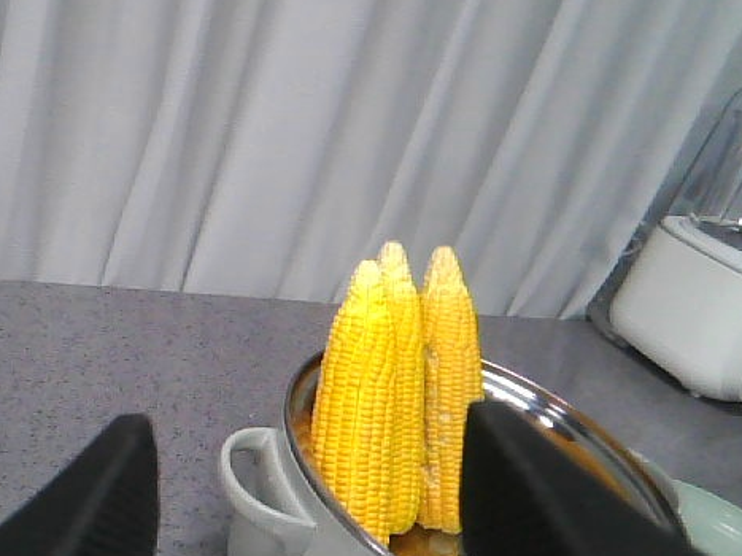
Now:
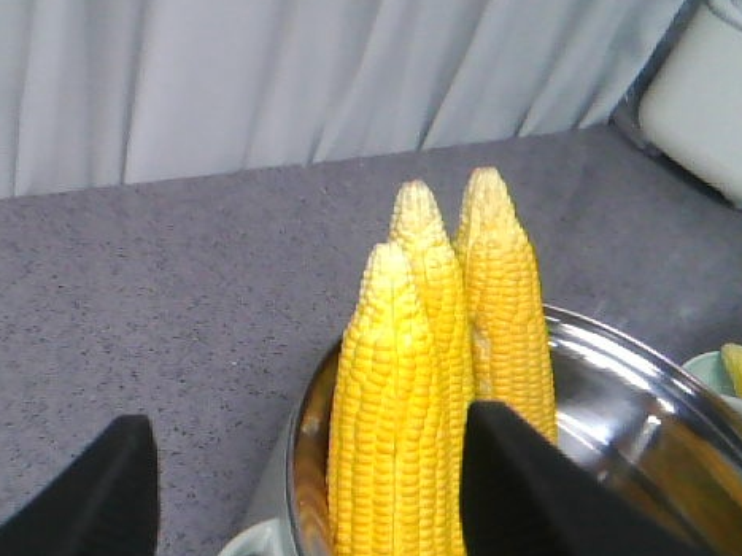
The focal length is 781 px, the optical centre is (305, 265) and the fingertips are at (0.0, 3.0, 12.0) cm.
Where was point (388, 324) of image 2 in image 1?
[363, 305]
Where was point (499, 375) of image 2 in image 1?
[443, 384]
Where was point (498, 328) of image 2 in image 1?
[444, 349]
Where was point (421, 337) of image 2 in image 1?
[385, 317]
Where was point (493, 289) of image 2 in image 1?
[442, 322]
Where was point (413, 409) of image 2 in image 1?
[375, 359]
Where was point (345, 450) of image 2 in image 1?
[326, 386]
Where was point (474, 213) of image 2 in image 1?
[433, 273]
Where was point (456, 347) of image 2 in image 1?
[412, 349]
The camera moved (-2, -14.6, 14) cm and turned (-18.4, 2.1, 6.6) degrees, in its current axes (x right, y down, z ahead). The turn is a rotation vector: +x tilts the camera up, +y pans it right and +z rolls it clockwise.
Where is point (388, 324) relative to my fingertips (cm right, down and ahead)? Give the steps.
Same point in image 1: (363, 305)
Lens distortion: small
With the camera's turn undone = (363, 305) rotated by (18.4, -2.1, -6.6) degrees = (325, 44)
Disparity in y = 44 - 324 = -280 px
Pixels from centre = 44 - 265 = -221 px
Depth = (focal length × move down - pixels from centre × move ahead) / disparity = (781 × (-14.6) - (-221) × 14) / (-280) = (-11402.6 - (-3094)) / (-280) = -8308.6 / (-280) = 29.7 cm
Right of the camera = (x - centre x) × depth / focal length = (388 - 305) × 29.7 / 781 = 3.2 cm
Down from the camera = (y - centre y) × depth / focal length = (324 - 265) × 29.7 / 781 = 2.2 cm
Offset = (right, down, depth) - fingertips = (3.2, 2.2, 29.7) - (0.0, 3.0, 12.0) = (3.2, -0.8, 17.7) cm
Between the fingers? no
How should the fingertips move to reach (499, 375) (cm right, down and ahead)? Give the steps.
Same point in image 1: (443, 384)
Lens distortion: small
With the camera's turn undone = (443, 384) rotated by (18.4, -2.1, -6.6) degrees = (412, 116)
Disparity in y = 116 - 375 = -259 px
Pixels from centre = 116 - 265 = -149 px
Depth = (focal length × move down - pixels from centre × move ahead) / disparity = (781 × (-14.6) - (-149) × 14) / (-259) = (-11402.6 - (-2086)) / (-259) = -9316.6 / (-259) = 36.0 cm
Right of the camera = (x - centre x) × depth / focal length = (499 - 305) × 36.0 / 781 = 8.9 cm
Down from the camera = (y - centre y) × depth / focal length = (375 - 265) × 36.0 / 781 = 5.1 cm
Offset = (right, down, depth) - fingertips = (8.9, 5.1, 36.0) - (0.0, 3.0, 12.0) = (8.9, 2.1, 24.0) cm
Between the fingers? no
